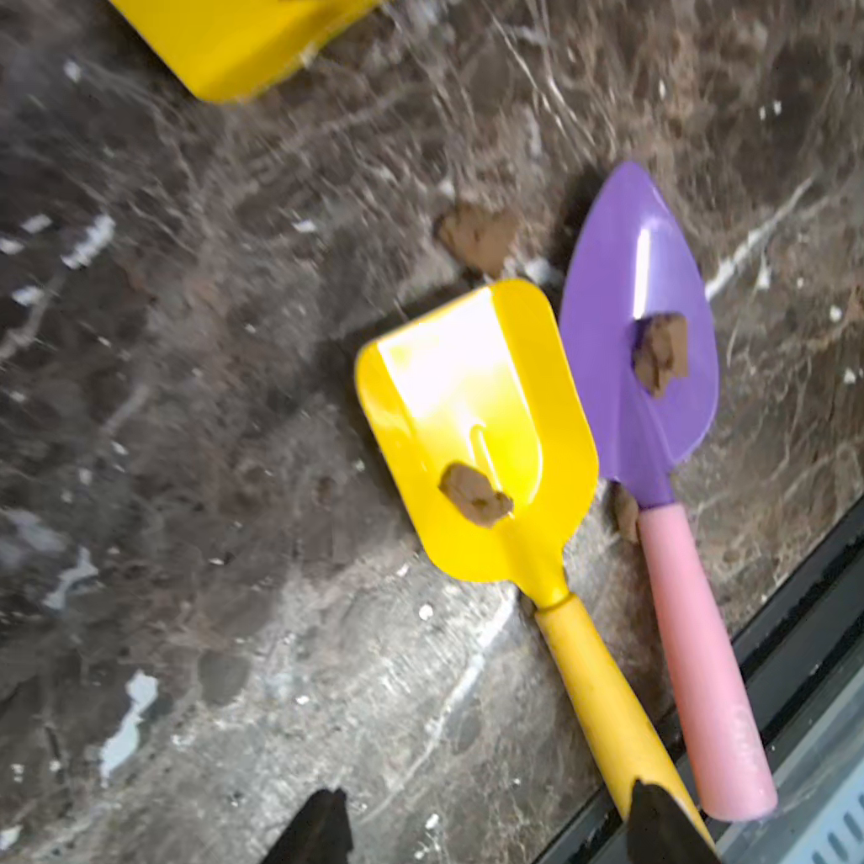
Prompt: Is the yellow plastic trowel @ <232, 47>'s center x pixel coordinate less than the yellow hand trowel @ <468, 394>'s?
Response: yes

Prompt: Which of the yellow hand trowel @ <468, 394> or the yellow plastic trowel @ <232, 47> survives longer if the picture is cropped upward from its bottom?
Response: the yellow plastic trowel

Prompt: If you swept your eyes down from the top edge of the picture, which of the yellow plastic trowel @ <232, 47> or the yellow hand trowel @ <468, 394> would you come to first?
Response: the yellow plastic trowel

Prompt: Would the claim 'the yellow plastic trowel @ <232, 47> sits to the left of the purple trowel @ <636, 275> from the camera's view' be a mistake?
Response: no

